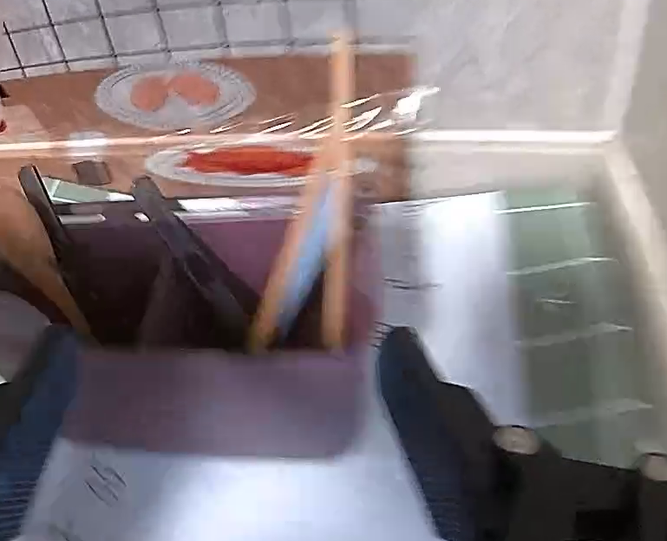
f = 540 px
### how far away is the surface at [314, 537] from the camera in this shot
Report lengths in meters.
around 0.247 meters

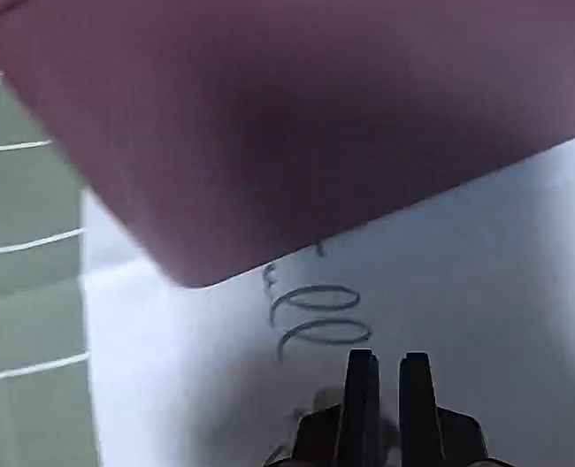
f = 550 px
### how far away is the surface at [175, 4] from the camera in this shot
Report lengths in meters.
around 0.092 meters

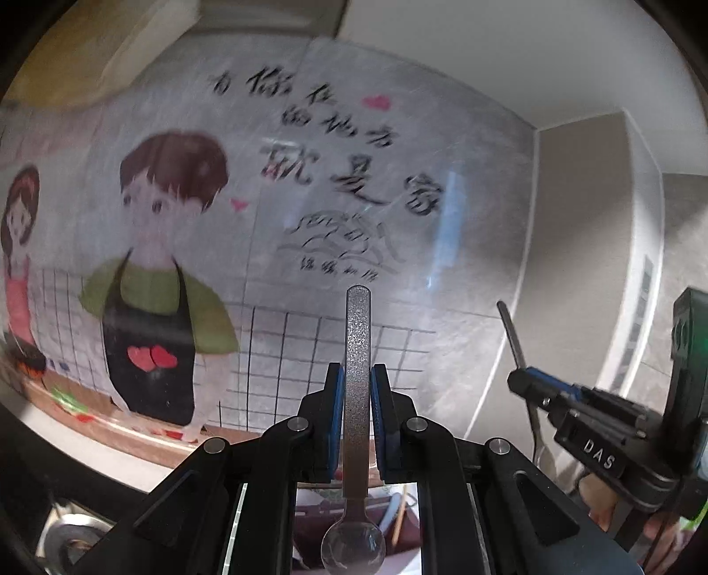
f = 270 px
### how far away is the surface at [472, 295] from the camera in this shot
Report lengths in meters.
around 0.375 meters

